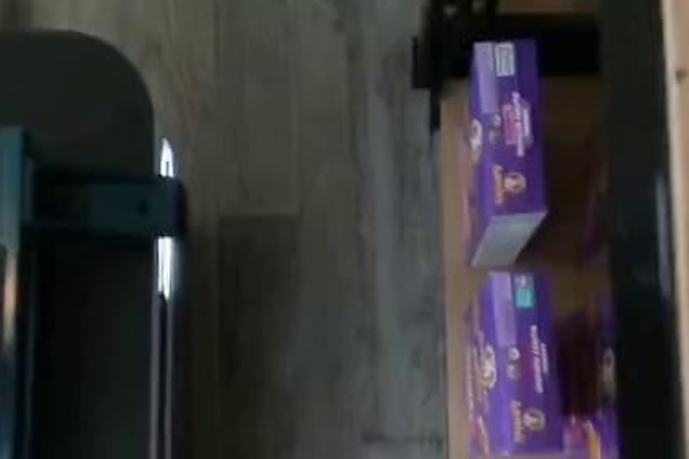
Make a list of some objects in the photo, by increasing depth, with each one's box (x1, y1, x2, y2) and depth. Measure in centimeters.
- purple box: [464, 272, 563, 459], 73.1 cm
- purple box: [464, 40, 547, 268], 74.9 cm

